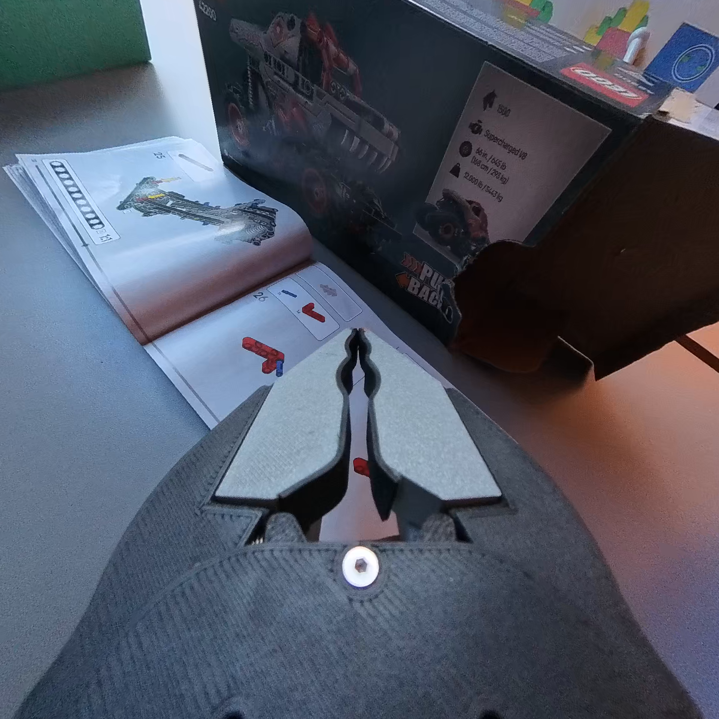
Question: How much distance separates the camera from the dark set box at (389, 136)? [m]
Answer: The depth is 0.156 m.

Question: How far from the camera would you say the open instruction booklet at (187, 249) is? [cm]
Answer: Estimated at 18.3 cm.

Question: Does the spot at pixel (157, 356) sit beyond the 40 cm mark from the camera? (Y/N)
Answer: N.

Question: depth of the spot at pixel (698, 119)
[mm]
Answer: Close to 110 mm.

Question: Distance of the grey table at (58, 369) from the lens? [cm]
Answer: It's 15.8 cm away.

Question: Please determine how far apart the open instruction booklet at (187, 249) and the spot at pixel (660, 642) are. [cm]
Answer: Roughly 32.9 cm.

